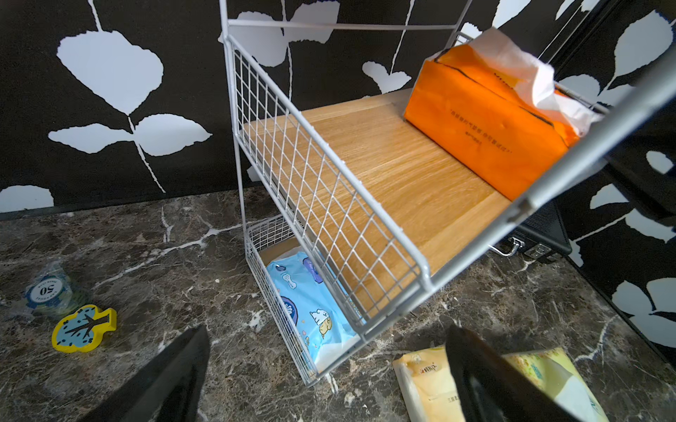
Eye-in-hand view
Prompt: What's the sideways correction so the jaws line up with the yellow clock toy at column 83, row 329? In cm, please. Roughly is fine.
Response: With respect to the gripper tips, the lateral displacement of the yellow clock toy at column 83, row 329 is 30cm left.

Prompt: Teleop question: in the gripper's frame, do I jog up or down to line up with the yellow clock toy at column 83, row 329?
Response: For pointing at the yellow clock toy at column 83, row 329, the required vertical shift in the gripper's frame is down.

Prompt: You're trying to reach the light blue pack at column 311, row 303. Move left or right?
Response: Horizontally, the light blue pack at column 311, row 303 is offset from the gripper to the left.

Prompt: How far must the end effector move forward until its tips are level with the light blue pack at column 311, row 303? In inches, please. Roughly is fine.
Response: Moving straight along its axis, the tool tip reaches the level of the light blue pack at column 311, row 303 after 6in.

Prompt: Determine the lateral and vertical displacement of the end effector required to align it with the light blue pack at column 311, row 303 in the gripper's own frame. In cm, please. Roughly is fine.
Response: The sideways and vertical offset from the gripper's axis to the light blue pack at column 311, row 303 is 3cm left and 16cm down.

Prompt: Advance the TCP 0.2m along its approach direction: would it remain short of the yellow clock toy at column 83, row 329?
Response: nope

